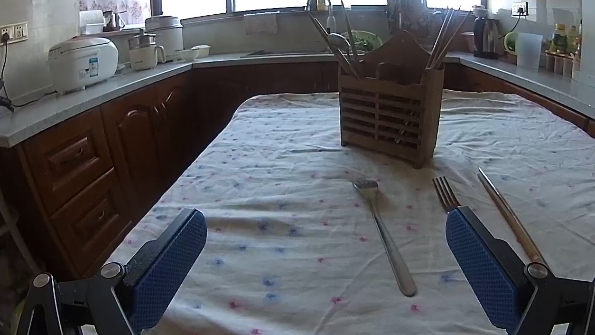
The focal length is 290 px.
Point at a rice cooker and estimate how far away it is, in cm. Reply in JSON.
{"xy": [80, 62], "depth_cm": 85.9}
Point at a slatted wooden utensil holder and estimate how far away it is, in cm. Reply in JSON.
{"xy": [385, 116], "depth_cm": 40.9}
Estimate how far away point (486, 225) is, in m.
0.256
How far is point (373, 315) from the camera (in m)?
0.174
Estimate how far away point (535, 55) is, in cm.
98.8
